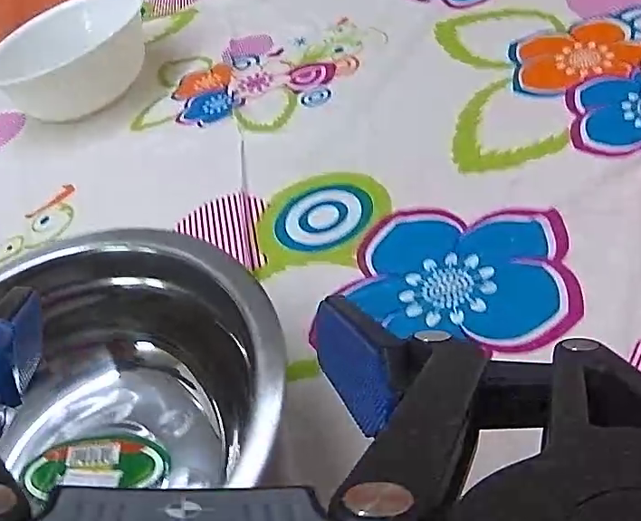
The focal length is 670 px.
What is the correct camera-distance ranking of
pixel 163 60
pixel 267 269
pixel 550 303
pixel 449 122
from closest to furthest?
pixel 550 303
pixel 267 269
pixel 449 122
pixel 163 60

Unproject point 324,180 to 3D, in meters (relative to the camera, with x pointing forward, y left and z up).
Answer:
(0.294, -0.002, 0.034)

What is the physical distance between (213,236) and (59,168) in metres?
0.132

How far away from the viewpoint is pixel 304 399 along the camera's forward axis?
0.717 ft

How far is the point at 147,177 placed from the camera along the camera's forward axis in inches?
13.05

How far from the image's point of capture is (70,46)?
0.432m

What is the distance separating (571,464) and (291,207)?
0.229 meters

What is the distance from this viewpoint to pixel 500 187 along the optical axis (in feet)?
0.859

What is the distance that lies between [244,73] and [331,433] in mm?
243

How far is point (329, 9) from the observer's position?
16.29 inches

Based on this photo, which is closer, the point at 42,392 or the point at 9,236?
the point at 42,392

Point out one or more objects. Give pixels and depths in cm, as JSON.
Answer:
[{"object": "steel bowl", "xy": [150, 353], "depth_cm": 22.9}]

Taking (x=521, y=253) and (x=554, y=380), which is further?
(x=521, y=253)

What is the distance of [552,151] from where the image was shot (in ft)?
0.873

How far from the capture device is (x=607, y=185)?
0.244 m

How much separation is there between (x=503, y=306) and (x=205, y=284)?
3.87 inches

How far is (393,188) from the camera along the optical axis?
27.8 cm

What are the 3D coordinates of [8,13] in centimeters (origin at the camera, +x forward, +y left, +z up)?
(90.7, 47.4, 37.4)
